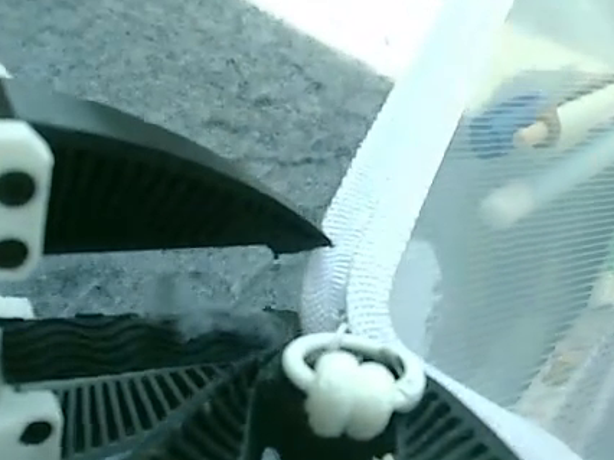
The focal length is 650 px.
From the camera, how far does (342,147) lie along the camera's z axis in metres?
0.256

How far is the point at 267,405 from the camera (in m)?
0.110

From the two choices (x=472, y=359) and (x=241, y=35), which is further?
(x=241, y=35)

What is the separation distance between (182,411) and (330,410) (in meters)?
0.023

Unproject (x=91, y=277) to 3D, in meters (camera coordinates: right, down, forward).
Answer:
(-0.073, 0.016, 0.229)

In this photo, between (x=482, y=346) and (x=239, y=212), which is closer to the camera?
(x=239, y=212)

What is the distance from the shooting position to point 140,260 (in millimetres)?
232

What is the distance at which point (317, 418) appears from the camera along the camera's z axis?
10.3 cm

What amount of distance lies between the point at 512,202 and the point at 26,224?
17.6 centimetres

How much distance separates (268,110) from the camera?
0.266 meters

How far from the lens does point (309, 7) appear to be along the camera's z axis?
296mm

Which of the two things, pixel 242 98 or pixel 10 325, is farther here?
pixel 242 98

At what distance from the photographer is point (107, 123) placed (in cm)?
10.5

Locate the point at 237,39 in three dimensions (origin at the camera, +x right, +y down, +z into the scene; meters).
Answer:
(-0.030, -0.082, 0.286)

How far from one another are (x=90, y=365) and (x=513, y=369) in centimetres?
13.2

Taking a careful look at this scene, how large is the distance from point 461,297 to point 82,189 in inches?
5.78

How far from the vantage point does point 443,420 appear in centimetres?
9.9
